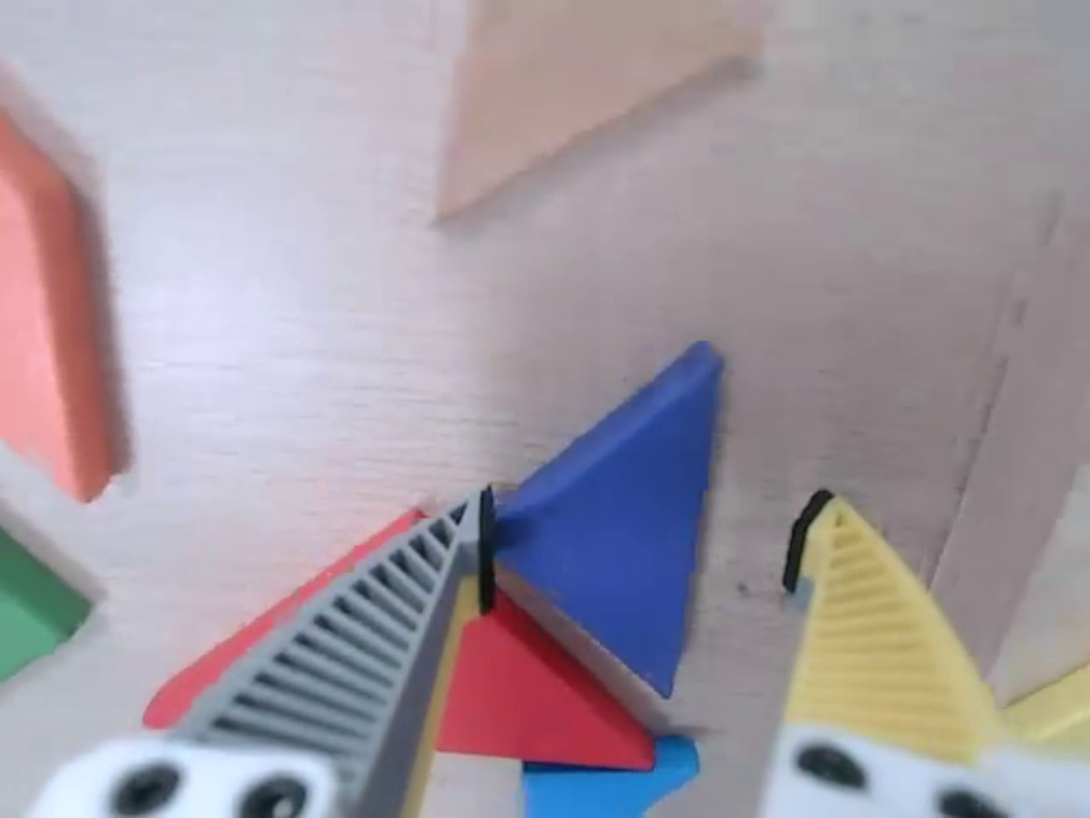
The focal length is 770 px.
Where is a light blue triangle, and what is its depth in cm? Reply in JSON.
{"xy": [557, 791], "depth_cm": 14.9}
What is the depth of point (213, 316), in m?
0.11
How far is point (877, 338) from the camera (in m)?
0.11
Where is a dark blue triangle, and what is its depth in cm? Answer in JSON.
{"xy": [600, 529], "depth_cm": 11.9}
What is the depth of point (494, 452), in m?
0.12
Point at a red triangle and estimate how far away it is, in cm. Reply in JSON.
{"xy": [523, 702], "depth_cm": 13.6}
